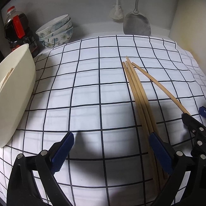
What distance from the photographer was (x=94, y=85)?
0.16 m

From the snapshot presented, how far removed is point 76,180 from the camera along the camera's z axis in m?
0.09

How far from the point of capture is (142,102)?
138 mm

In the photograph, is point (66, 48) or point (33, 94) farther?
point (66, 48)

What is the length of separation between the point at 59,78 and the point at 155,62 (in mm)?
215

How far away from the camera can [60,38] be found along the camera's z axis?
0.22 m

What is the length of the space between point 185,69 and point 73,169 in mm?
318

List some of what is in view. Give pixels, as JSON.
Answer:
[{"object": "cream container", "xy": [11, 98]}]

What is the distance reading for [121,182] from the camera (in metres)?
0.09

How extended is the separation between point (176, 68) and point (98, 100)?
205mm

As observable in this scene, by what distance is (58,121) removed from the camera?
13.7 cm

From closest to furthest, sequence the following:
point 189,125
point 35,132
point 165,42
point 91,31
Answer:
point 189,125, point 35,132, point 165,42, point 91,31

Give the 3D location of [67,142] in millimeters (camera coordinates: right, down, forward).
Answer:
(-39, 41, 91)

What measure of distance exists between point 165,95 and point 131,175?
0.454ft

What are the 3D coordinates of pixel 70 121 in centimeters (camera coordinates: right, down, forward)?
(-4.8, 2.7, 13.5)

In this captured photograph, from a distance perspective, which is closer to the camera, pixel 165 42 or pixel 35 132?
pixel 35 132

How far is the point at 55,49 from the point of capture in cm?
22.3

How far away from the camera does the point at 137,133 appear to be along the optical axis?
0.12 meters
